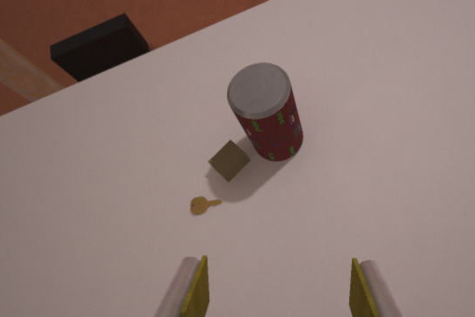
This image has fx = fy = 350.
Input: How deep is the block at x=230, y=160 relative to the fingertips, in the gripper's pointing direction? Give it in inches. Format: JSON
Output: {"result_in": 11.7}
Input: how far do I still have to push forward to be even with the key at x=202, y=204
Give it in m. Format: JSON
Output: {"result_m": 0.290}
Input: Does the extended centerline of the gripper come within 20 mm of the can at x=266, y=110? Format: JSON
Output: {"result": false}
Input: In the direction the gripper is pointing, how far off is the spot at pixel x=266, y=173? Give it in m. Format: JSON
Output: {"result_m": 0.305}
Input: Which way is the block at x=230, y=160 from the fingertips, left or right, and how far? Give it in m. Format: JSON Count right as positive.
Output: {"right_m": -0.061}
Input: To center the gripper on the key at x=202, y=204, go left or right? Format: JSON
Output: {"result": "left"}
